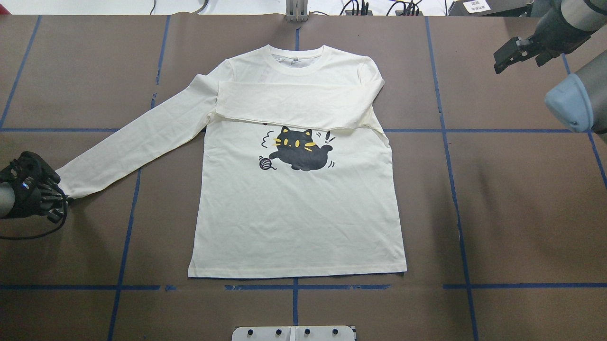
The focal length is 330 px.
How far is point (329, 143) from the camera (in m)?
0.884
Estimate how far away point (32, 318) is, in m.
0.726
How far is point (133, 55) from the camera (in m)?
0.979
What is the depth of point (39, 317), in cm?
72.7
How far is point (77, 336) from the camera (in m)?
0.713
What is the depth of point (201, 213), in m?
0.814
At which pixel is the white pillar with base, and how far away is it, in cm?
(294, 333), 69.8 cm
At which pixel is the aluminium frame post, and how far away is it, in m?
(296, 10), 0.990 m
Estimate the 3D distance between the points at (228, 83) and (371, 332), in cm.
73.0
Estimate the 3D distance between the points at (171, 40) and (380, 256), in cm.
84.9
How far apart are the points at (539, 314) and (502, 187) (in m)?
0.298
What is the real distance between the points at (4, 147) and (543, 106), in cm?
145.9
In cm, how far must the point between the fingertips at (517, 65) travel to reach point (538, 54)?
8.8
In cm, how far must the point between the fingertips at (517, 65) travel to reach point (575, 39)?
15.7
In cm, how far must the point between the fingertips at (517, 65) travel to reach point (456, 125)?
23.2
